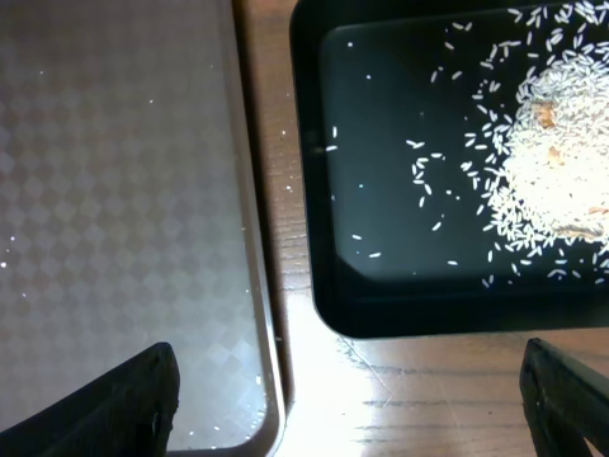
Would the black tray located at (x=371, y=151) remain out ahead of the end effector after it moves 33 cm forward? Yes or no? no
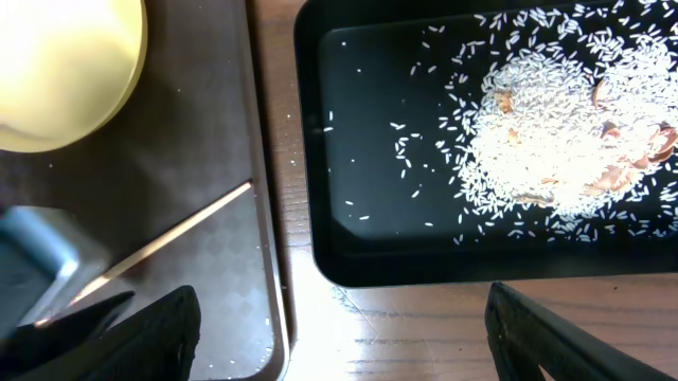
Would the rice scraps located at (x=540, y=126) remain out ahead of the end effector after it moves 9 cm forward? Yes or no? yes
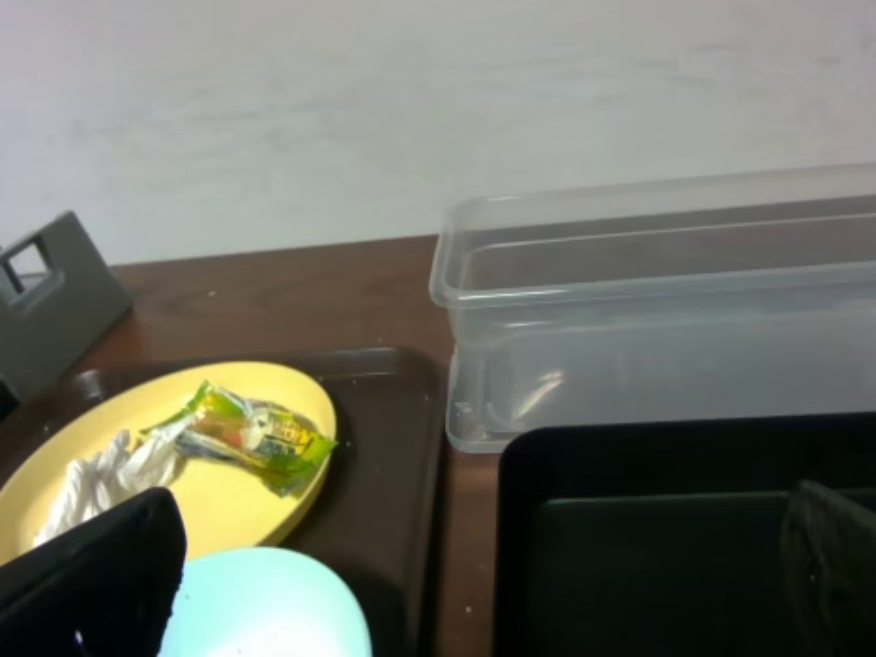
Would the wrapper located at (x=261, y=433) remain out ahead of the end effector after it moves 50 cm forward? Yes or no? no
